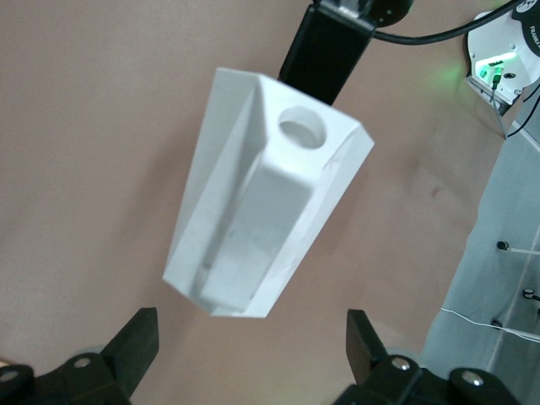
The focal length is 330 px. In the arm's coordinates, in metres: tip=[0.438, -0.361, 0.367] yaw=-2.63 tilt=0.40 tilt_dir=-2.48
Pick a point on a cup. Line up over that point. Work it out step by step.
Cup: at (262, 194)
Going straight down, the gripper lands at: (232, 308)
Gap right in the picture ≈ 0.009 m
Gap up in the picture ≈ 0.069 m
Picture right, in the arm's axes = (cos(yaw), sin(yaw)) = (cos(-2.63), sin(-2.63)) = (-0.872, -0.490)
Picture up, in the arm's axes = (-sin(yaw), cos(yaw)) = (0.490, -0.872)
Move = gap right * picture right + gap up * picture up = 0.009 * (-0.872, -0.490) + 0.069 * (0.490, -0.872) = (0.026, -0.065) m
New position = tip + move = (0.438, -0.361) + (0.026, -0.065) = (0.464, -0.426) m
Distance to move = sqrt(0.026^2 + (-0.065)^2) = 0.070 m
Lined up already (within 0.02 m)? 0.070 >= 0.02, so no
